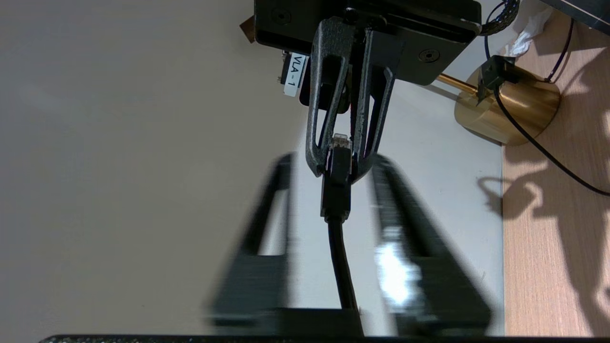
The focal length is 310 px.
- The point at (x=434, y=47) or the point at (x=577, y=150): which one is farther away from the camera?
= point at (x=577, y=150)
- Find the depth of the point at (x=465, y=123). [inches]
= 21.7
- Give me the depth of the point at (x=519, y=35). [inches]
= 23.9
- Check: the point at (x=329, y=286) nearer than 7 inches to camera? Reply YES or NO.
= NO.
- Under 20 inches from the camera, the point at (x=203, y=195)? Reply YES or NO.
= YES.
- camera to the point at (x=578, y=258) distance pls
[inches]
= 15.2
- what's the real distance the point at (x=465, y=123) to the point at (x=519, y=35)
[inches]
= 9.3
